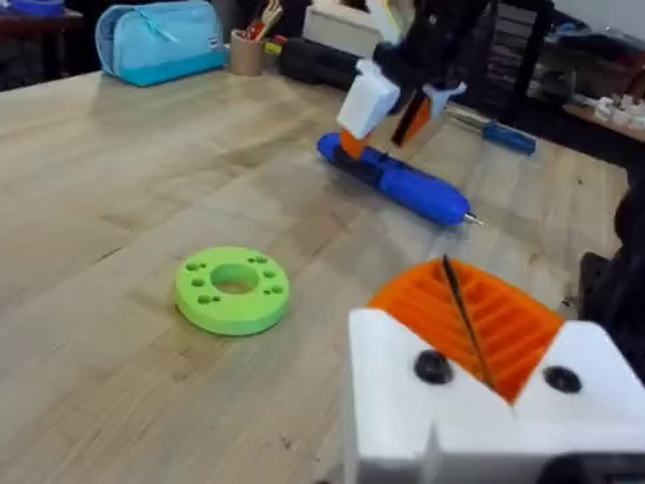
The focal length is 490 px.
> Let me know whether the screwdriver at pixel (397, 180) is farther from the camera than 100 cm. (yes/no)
no
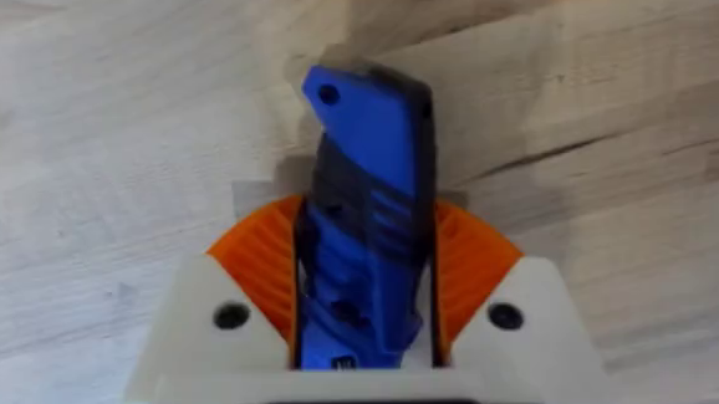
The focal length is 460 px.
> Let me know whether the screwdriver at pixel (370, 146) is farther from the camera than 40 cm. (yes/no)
no
